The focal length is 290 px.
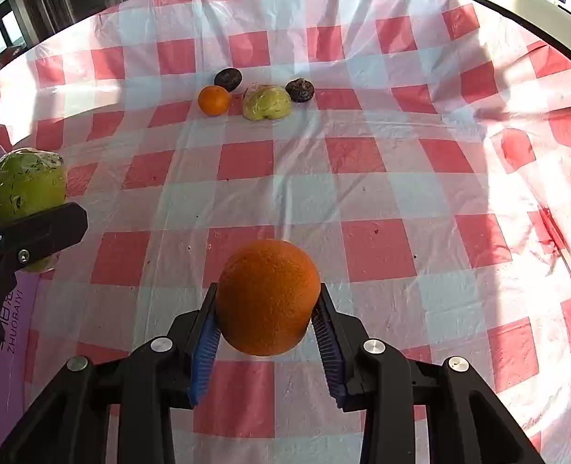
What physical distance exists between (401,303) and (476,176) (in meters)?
0.183

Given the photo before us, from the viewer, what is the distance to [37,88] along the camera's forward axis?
292mm

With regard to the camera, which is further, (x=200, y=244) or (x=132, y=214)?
(x=132, y=214)

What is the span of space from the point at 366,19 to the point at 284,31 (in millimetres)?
121

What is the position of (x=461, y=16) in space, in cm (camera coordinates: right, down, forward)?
(25.3, -29.3, 25.5)

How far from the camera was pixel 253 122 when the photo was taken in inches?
12.65

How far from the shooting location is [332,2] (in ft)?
0.971

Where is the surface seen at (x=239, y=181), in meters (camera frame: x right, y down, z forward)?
(-0.044, -0.049, 0.270)

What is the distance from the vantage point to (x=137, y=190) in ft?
0.896

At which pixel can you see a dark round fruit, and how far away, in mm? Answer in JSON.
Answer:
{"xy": [228, 79], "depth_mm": 347}

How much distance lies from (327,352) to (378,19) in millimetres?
426

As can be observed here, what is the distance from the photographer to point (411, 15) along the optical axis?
0.295 metres

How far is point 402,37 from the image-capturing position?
321mm

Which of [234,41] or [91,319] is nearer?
[91,319]

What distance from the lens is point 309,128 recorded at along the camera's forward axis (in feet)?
1.016

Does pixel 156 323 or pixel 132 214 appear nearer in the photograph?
pixel 156 323

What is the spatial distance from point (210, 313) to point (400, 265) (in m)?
0.169

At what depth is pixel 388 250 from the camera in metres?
0.224
